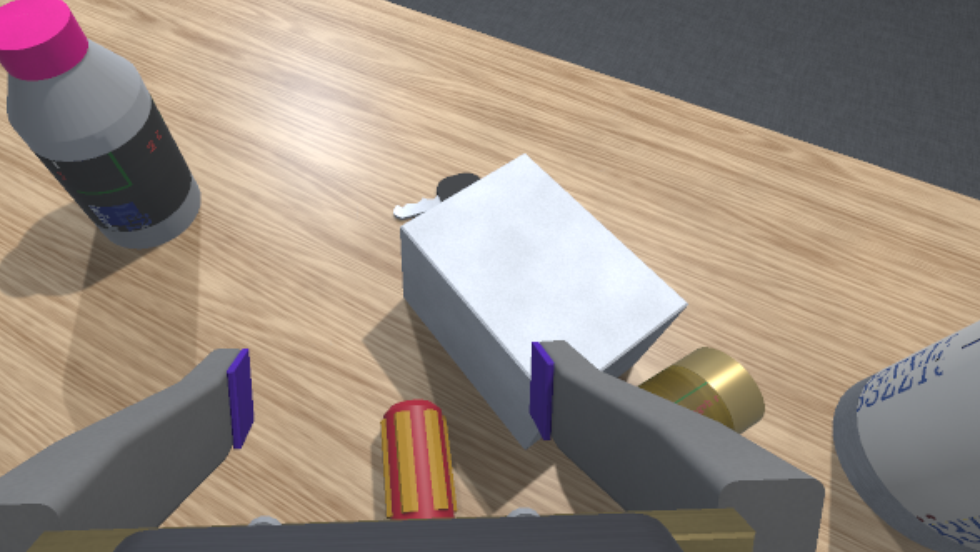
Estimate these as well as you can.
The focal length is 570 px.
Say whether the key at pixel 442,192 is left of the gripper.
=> No.
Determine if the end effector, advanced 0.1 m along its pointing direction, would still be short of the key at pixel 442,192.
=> Yes.
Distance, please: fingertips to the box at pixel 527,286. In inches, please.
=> 2.8 in.
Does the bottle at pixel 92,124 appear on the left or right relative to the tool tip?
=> Left.
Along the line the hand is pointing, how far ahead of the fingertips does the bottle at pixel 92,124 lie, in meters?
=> 0.088 m.
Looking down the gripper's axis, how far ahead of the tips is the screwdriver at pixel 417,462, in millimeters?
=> 44 mm.
